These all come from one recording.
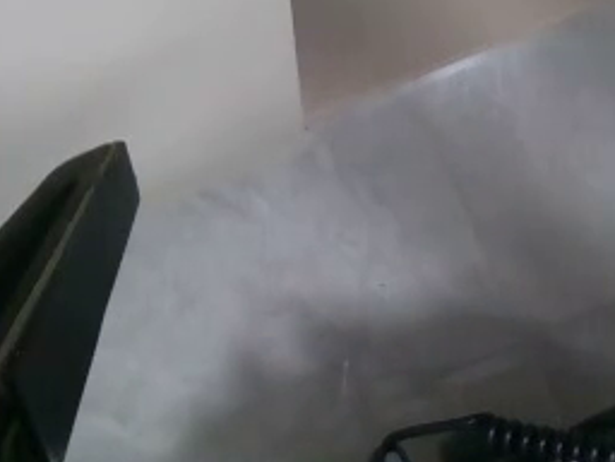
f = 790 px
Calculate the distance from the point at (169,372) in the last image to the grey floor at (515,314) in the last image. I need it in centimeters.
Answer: 31.5
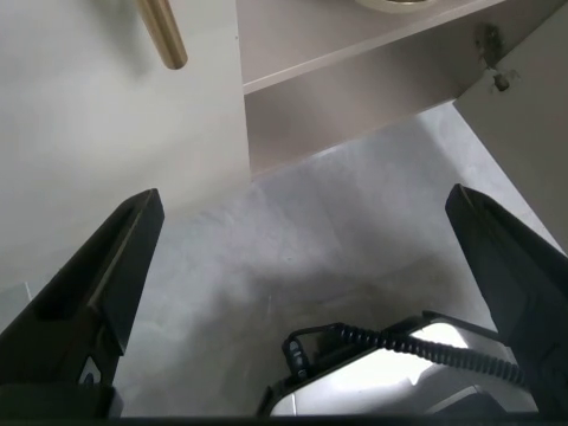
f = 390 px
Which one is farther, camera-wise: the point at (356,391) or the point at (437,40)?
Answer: point at (437,40)
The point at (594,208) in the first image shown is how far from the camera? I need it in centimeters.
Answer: 72.1
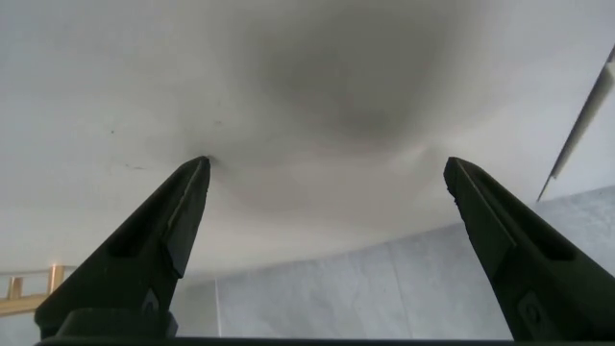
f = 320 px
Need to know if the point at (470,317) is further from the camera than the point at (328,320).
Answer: no
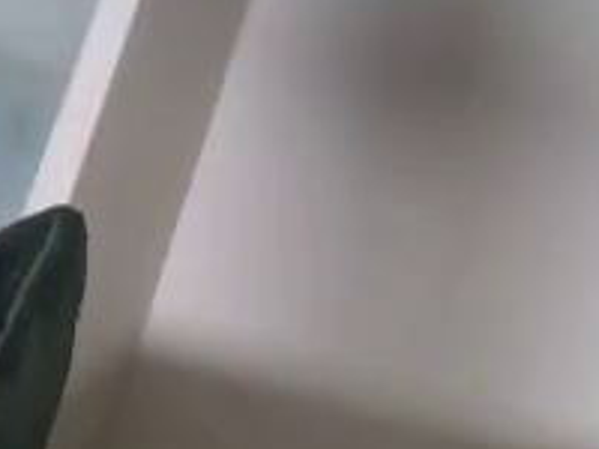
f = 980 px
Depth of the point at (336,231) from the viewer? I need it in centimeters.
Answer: 53.8
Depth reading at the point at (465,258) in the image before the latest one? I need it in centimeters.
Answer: 62.2
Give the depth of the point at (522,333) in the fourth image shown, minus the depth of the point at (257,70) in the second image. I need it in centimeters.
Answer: 17.5
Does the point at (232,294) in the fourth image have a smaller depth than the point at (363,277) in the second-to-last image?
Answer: yes
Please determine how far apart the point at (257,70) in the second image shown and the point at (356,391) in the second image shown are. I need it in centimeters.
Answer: 39.0
